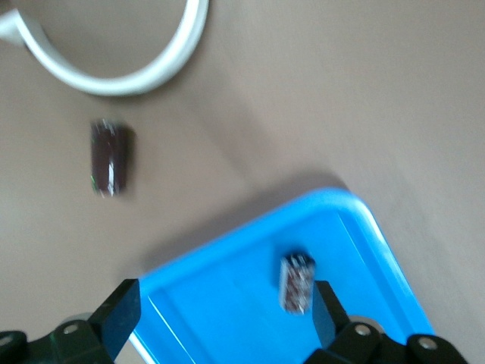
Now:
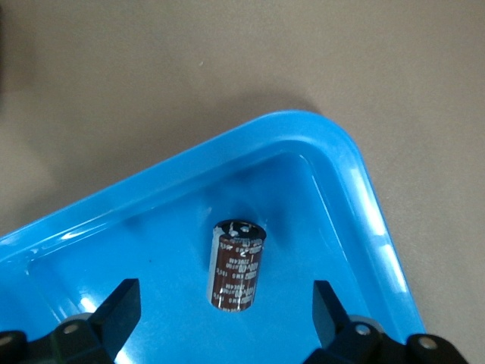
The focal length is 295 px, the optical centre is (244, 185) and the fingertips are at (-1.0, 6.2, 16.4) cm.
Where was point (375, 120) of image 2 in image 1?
[378, 184]
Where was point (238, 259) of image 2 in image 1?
[300, 279]
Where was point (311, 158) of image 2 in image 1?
[341, 213]
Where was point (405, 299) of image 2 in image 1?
[412, 301]
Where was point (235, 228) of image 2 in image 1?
[295, 258]
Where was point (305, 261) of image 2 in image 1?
[342, 277]
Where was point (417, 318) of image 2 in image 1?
[422, 314]
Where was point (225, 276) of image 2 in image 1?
[291, 289]
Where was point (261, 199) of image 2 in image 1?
[310, 239]
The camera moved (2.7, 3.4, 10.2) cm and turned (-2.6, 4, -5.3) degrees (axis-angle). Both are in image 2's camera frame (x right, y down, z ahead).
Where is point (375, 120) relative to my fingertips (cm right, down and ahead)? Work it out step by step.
Match in image 1: (378, 184)
Lens distortion: small
With the camera's turn undone = (378, 184) rotated by (2.6, -4, 5.3) degrees = (354, 182)
Shift in y = 182 - 120 = 62 px
Pixels from centre = 182 - 185 = -3 px
Depth = (focal length * move down - pixels from centre * move ahead) / shift = (295 * 3.4 - (-3) * 10.2) / 62 = (1003 - (-30.6)) / 62 = 1033.6 / 62 = 16.7 cm
Right of the camera = (x - centre x) * depth / focal length = (375 - 244) * 16.7 / 295 = 7.4 cm
Down from the camera = (y - centre y) * depth / focal length = (120 - 185) * 16.7 / 295 = -3.7 cm
Offset = (right, down, depth) - fingertips = (7.4, -3.7, 16.7) - (-1.0, 6.2, 16.4) = (8.4, -9.9, 0.3) cm
Would closing now pinch that exact spot? no
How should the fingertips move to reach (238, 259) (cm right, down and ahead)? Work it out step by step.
Match in image 1: (300, 279)
Lens distortion: small
With the camera's turn undone = (300, 279) rotated by (2.6, -4, 5.3) degrees = (270, 267)
Shift in x = 270 - 238 = 32 px
Pixels from centre = 270 - 244 = 26 px
Depth = (focal length * move right - pixels from centre * move ahead) / shift = (295 * 2.7 - 26 * 10.2) / 32 = (796.5 - 265.2) / 32 = 531.3 / 32 = 16.6 cm
Right of the camera = (x - centre x) * depth / focal length = (238 - 244) * 16.6 / 295 = -0.3 cm
Down from the camera = (y - centre y) * depth / focal length = (259 - 185) * 16.6 / 295 = 4.2 cm
Offset = (right, down, depth) - fingertips = (-0.3, 4.2, 16.6) - (-1.0, 6.2, 16.4) = (0.7, -2.0, 0.2) cm
Would closing now pinch that exact spot? no
